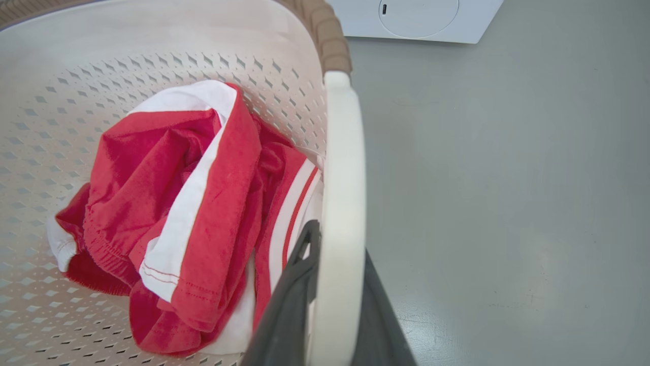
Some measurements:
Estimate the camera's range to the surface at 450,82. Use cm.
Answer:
22.1 centimeters.
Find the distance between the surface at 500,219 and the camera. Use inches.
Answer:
7.4 inches.
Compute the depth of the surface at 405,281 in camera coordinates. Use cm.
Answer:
19.6 centimeters.
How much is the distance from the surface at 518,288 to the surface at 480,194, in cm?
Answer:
7.3 centimeters.
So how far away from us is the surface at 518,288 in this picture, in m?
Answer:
0.177 meters.
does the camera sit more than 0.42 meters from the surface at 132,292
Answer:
No.
